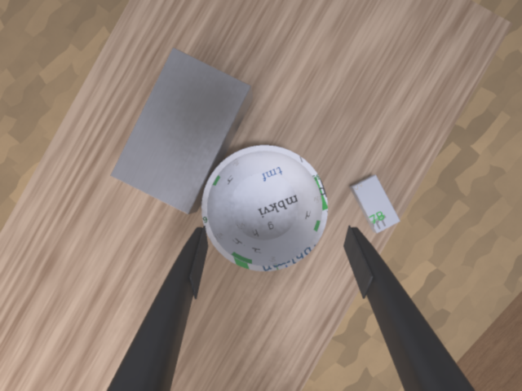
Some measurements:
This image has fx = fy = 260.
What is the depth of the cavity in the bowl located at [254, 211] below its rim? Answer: about 34 mm
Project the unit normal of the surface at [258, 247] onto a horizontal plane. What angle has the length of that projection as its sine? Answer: about 52 degrees
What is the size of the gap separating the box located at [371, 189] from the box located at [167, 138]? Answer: about 126 mm
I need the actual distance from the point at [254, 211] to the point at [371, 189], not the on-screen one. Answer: about 115 mm
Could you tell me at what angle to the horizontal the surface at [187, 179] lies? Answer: about 0 degrees
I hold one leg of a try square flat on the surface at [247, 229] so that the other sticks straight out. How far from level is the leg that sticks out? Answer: about 89 degrees
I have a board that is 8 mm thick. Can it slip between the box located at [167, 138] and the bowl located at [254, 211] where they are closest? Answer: no
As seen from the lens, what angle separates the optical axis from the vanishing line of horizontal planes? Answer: about 89 degrees
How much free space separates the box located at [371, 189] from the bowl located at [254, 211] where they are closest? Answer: about 40 mm
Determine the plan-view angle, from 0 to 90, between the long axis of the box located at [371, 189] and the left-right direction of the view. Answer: about 62 degrees
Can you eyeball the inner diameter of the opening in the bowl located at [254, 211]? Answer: about 99 mm
